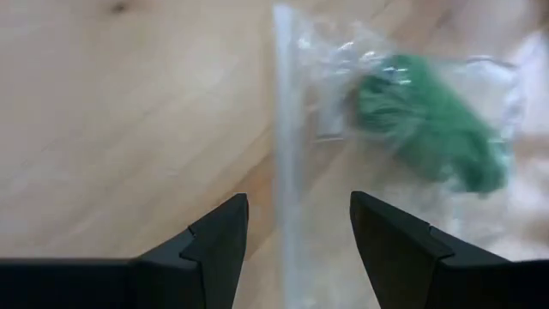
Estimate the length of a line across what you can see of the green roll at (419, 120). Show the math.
Physical span ~ 10.2 cm
Edges: (372, 72), (489, 191)
Span in the image = sqrt((489 - 372)**2 + (191 - 72)**2) = 167 px
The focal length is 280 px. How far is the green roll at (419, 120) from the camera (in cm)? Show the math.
Depth = focal length * physical span / span in the image = 280 * 10.2 / 167 = 17.1 cm
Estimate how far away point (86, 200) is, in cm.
9.9
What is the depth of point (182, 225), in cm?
11.7
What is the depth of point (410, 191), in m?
0.198
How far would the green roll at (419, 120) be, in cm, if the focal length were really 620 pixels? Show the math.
Depth = focal length * physical span / span in the image = 620 * 10.2 / 167 = 37.9 cm
